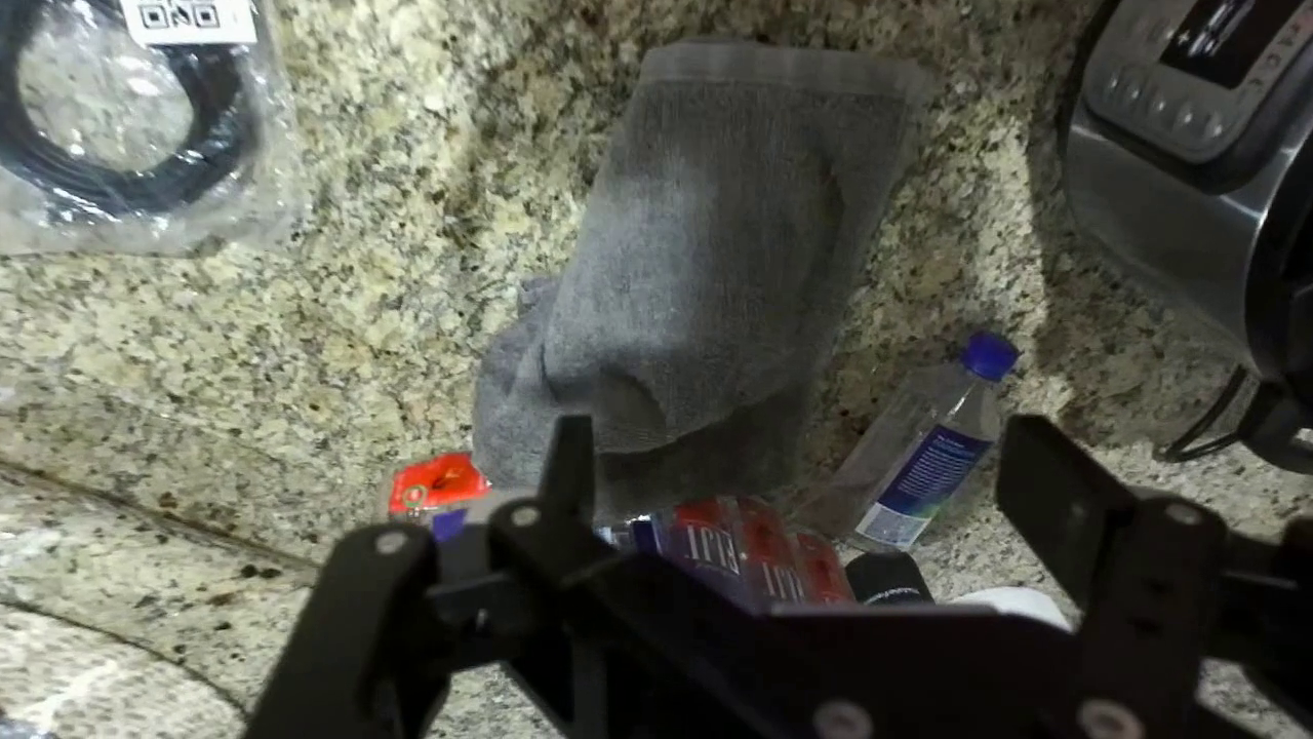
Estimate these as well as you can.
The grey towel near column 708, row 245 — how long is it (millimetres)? About 284mm.
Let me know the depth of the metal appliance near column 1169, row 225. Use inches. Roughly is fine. 13in or so.
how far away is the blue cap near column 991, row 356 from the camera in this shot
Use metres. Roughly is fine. The blue cap near column 991, row 356 sits about 0.48m away.
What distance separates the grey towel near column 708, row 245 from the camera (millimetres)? Estimated at 397mm.
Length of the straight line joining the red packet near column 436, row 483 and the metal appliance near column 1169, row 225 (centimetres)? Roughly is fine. About 43cm apart.
